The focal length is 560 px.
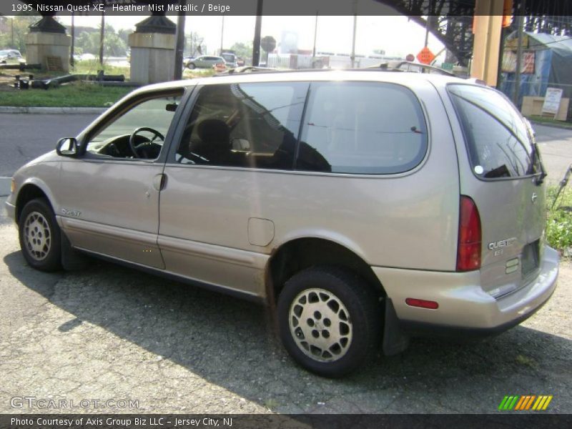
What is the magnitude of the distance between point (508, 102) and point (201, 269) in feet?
7.81

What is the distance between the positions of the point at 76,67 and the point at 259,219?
124 ft

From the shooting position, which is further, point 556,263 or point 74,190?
point 74,190

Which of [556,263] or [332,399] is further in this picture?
[556,263]

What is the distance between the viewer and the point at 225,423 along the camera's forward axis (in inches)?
116

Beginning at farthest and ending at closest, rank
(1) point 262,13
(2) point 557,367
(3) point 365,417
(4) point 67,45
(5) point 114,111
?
(4) point 67,45, (1) point 262,13, (5) point 114,111, (2) point 557,367, (3) point 365,417

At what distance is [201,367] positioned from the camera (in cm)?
352

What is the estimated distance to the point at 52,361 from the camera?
3.51 meters

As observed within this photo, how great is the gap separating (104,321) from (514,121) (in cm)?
318

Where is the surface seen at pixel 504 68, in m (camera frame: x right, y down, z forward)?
(13.14, -8.79, 33.81)

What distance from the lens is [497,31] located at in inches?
268

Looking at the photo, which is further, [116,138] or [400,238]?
[116,138]

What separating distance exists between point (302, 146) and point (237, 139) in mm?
553

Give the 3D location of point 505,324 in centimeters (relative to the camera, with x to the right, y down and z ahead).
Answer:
(120, 60, 307)

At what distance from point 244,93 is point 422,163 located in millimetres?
1449

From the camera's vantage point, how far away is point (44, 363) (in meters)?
3.48

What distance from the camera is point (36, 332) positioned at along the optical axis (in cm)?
389

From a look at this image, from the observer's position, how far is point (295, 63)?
54.6 meters

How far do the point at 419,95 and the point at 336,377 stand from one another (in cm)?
172

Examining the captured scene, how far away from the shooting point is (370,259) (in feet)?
10.3

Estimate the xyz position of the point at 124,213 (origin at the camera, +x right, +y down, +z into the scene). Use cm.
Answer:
(-124, -1, 432)

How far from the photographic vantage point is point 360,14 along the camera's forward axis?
3875 cm

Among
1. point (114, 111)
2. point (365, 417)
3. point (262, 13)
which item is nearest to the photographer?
point (365, 417)
